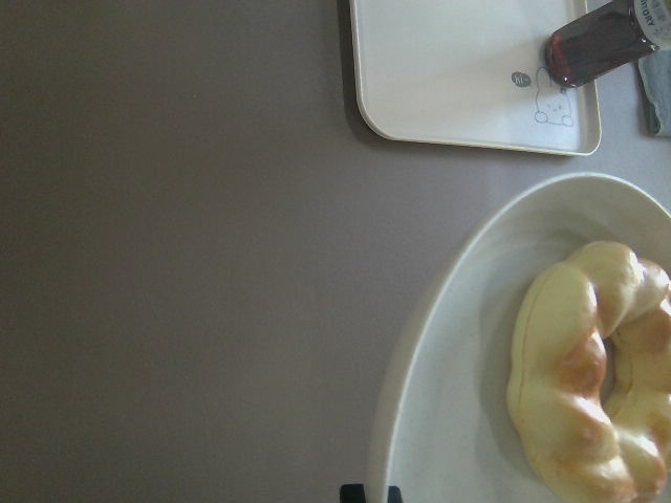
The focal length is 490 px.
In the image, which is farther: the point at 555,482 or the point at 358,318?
the point at 358,318

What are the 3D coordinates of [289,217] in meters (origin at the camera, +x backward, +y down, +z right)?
(-0.375, -0.028, -0.035)

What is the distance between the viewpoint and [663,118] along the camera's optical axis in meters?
0.605

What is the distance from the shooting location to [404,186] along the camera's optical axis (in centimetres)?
42.6

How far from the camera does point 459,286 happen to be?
171 mm

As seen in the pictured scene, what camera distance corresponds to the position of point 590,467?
177 millimetres

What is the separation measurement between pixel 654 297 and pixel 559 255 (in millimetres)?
45

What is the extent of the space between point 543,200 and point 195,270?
23.7cm

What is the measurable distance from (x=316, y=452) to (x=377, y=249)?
16.6cm

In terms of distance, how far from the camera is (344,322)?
38.7 cm

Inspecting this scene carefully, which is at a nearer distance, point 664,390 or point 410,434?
point 410,434

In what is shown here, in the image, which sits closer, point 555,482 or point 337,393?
point 555,482

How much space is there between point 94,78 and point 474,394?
0.999ft

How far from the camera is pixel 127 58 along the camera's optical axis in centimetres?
33.2

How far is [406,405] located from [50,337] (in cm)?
23.8

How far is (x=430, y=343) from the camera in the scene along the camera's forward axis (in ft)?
0.553

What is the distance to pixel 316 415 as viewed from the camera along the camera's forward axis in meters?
0.369

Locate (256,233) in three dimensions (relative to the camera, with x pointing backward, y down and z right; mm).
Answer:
(-361, -16, -59)

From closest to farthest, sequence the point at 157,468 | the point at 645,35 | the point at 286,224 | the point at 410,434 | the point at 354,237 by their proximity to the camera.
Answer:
the point at 410,434
the point at 157,468
the point at 286,224
the point at 354,237
the point at 645,35

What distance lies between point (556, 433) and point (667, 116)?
0.602m

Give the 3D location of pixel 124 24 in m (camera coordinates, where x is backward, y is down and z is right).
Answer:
(-0.333, -0.158, -0.145)

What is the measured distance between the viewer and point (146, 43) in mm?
339

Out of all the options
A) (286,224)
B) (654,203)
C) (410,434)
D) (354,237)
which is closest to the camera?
(410,434)
